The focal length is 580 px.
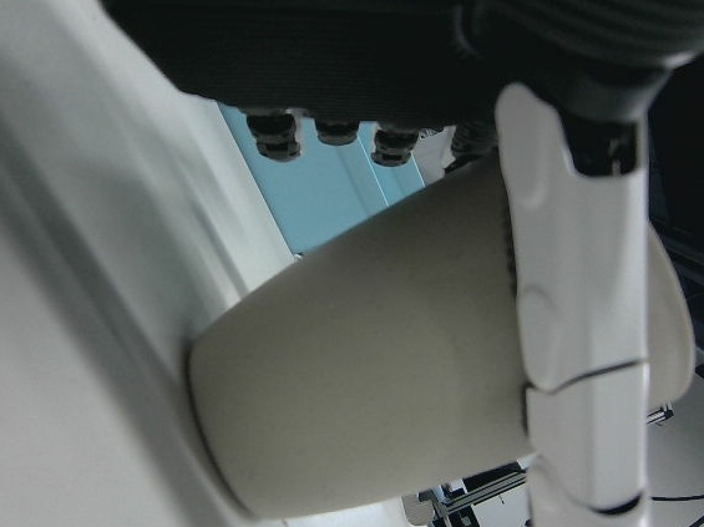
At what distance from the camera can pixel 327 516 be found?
217 millimetres

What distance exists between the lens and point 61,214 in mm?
116

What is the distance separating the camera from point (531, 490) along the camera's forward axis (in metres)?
0.10

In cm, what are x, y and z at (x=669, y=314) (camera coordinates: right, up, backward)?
(5.9, -0.9, -10.8)

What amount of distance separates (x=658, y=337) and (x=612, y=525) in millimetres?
37

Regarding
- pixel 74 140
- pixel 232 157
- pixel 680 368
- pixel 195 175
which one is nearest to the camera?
pixel 680 368

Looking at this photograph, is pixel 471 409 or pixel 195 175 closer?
pixel 471 409

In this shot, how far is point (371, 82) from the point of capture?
8.6 centimetres

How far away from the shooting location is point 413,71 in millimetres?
84

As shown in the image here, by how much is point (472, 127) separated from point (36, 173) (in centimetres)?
9.1

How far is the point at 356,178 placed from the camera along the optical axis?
45.2 centimetres

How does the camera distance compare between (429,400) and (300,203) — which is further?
(300,203)

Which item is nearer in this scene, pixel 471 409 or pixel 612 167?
pixel 612 167

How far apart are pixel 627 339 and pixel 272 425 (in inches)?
2.92

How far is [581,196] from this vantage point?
74 millimetres

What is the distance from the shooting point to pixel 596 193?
7.3 cm

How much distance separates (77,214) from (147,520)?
0.213ft

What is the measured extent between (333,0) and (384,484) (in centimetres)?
9.7

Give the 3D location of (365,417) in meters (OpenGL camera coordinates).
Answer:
(0.003, -0.031, -0.117)

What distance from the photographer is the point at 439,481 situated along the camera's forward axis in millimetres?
127

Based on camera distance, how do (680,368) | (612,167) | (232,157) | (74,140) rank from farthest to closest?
(232,157) > (74,140) > (680,368) > (612,167)

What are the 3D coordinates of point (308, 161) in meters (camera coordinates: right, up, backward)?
(-0.034, 0.079, -0.446)

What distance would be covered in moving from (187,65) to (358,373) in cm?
6.5
